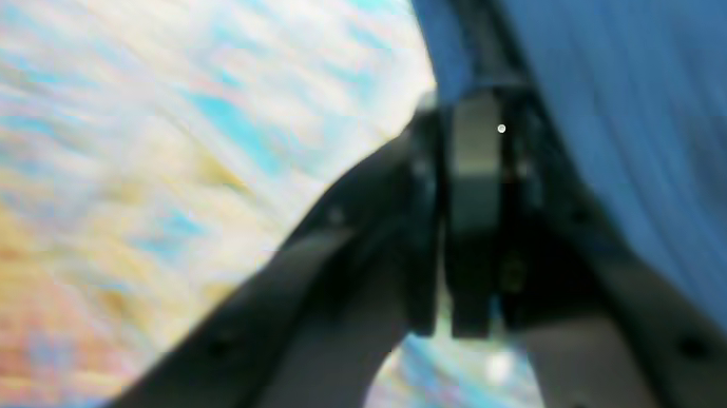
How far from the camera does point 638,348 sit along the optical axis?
6.0 cm

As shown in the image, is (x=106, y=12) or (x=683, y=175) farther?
(x=106, y=12)

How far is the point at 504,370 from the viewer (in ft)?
0.648

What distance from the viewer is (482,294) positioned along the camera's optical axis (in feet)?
0.334

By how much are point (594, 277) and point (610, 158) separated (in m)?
0.129

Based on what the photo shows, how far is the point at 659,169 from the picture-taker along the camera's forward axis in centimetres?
18.1

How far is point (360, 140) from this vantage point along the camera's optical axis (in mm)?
223

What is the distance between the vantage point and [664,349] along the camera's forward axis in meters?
0.059

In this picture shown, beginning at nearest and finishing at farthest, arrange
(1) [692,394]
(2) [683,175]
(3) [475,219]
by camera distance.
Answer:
(1) [692,394]
(3) [475,219]
(2) [683,175]

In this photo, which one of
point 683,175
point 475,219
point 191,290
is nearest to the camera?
point 475,219

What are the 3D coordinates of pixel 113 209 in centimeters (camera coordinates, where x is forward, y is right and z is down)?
(27.0, -10.4, 0.1)

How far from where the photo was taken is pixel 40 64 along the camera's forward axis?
29.2cm

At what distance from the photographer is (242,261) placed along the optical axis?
24.2cm

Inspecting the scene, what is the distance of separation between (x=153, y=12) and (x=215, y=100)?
5.4 cm

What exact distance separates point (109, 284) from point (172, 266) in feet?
0.106

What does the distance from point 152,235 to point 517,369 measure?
0.160 metres

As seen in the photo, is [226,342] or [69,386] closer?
[226,342]

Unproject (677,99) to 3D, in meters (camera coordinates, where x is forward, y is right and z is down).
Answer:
(0.179, 0.107, -0.035)

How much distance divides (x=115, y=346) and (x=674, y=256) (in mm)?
226

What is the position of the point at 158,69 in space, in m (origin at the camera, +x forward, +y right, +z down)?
(0.264, -0.086, -0.059)

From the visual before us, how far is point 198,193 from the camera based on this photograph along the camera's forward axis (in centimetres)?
25.3

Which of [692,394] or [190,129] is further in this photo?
[190,129]

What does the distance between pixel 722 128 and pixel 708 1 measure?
4.4cm
